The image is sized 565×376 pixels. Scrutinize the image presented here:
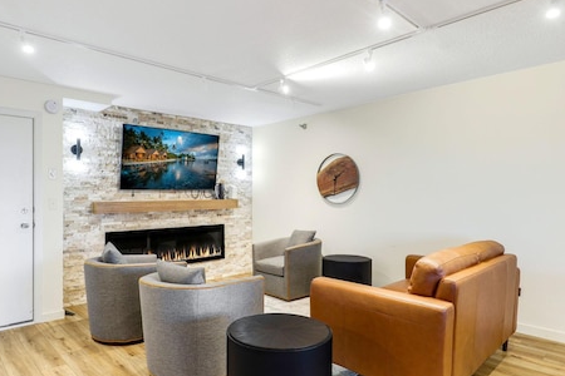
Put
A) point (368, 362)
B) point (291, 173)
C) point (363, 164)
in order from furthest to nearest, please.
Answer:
point (291, 173), point (363, 164), point (368, 362)

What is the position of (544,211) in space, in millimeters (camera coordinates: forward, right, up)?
(3622, 2426, -223)

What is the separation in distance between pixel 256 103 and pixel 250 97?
309mm

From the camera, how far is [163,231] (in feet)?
17.7

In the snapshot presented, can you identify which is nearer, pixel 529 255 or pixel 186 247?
pixel 529 255

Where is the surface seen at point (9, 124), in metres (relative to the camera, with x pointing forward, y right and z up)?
(3.71, -2.77, 0.64)

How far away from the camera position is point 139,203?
5.02 m

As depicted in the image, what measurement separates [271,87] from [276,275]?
7.73 ft

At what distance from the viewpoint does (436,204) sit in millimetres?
4294

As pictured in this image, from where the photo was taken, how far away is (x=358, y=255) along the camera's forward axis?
4.97 m

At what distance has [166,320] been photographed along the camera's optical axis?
2570 millimetres

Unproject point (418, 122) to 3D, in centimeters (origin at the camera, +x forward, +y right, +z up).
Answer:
(448, 157, 76)

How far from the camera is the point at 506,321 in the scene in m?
3.05

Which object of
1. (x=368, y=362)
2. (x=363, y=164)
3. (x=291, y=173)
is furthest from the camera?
(x=291, y=173)

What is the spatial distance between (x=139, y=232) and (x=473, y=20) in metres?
4.49

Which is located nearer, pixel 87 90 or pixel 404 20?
pixel 404 20

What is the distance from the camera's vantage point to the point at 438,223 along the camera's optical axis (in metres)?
4.26

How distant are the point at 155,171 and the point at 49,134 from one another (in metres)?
1.59

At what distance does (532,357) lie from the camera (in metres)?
3.21

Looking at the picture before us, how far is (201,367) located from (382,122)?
11.7 feet

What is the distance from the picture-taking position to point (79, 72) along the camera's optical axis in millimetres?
3575

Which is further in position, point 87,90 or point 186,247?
point 186,247

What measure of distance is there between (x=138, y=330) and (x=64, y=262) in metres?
1.83
